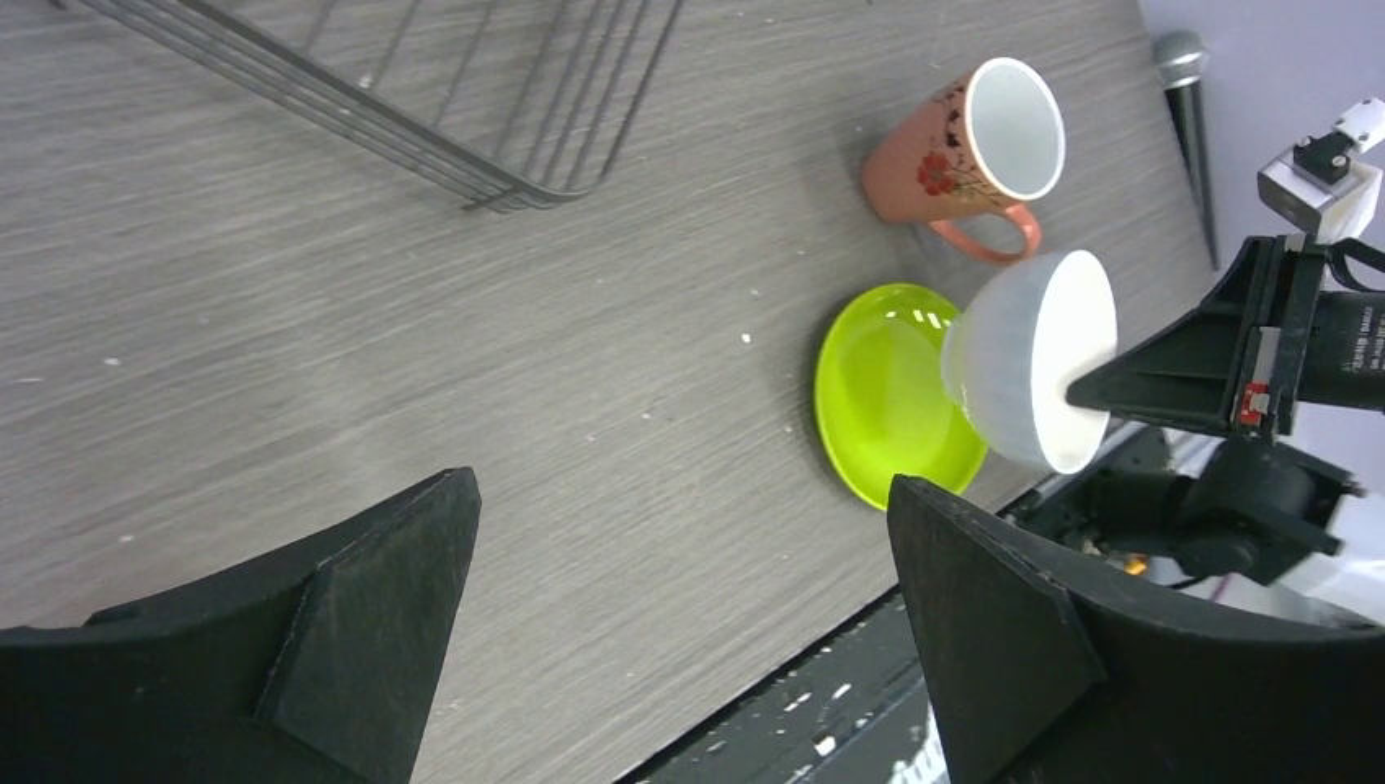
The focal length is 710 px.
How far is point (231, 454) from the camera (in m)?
0.307
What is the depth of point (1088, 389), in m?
0.383
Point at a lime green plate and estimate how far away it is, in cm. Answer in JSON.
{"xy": [892, 423], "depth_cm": 47.1}
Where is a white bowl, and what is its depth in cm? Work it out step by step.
Location: (1031, 335)
Edges: (1017, 461), (1039, 257)
Size in pixels = √((1039 - 1017)² + (461 - 257)²) = 205 px
Real size ≈ 10.6 cm
Depth = focal length × real size / size in pixels = 710 × 10.6 / 205 = 36.7 cm
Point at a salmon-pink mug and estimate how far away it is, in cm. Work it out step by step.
Location: (969, 159)
Edges: (939, 233), (1010, 59)
Size in pixels = √((1010 - 939)² + (233 - 59)²) = 188 px
Real size ≈ 11.1 cm
Depth = focal length × real size / size in pixels = 710 × 11.1 / 188 = 41.9 cm
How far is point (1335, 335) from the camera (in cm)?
33.2
